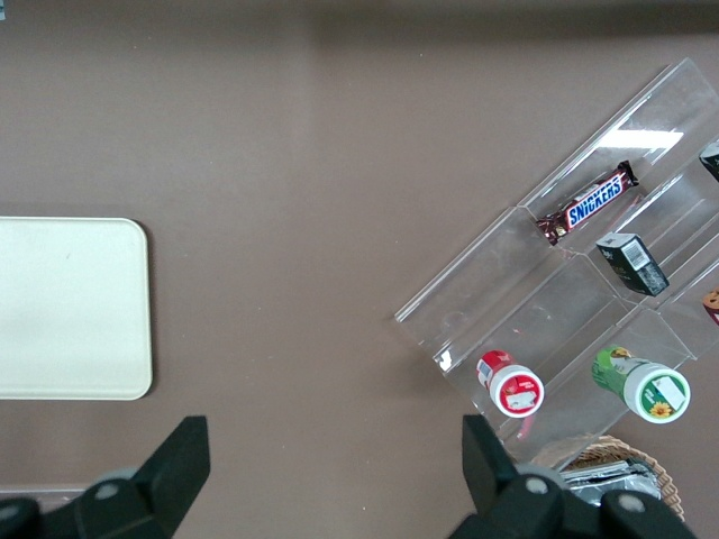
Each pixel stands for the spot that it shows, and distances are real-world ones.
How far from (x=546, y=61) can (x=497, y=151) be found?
13.1 cm

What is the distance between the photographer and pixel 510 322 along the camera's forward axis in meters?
0.611

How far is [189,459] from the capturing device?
0.125 meters

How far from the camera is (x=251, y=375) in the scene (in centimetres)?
62.7

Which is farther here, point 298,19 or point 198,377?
point 198,377

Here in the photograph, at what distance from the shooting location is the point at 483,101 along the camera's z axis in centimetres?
59.6

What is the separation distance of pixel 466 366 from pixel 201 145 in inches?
18.37

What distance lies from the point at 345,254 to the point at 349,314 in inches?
3.32

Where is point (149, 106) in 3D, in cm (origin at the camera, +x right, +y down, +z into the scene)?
(-28.7, -21.2, 59.4)

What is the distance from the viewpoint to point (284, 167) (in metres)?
0.601

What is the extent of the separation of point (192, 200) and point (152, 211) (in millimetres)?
57

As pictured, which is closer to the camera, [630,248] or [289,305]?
[630,248]

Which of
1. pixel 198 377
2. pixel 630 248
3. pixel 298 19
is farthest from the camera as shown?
pixel 198 377

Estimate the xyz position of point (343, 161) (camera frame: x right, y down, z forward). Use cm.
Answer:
(-3.1, -14.2, 60.1)

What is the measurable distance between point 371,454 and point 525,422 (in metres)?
0.225

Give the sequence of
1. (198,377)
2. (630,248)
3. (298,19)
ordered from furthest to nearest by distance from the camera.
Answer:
(198,377) → (298,19) → (630,248)

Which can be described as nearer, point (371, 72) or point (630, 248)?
point (630, 248)

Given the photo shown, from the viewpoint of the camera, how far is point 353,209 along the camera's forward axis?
60.7 centimetres

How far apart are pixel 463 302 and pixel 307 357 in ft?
0.755

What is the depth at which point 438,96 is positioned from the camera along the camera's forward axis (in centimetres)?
59.5

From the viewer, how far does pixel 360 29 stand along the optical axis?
0.583 metres

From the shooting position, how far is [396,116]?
1.955 feet

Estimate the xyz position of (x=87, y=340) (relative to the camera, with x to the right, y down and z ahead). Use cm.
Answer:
(-38.6, 10.3, 62.0)
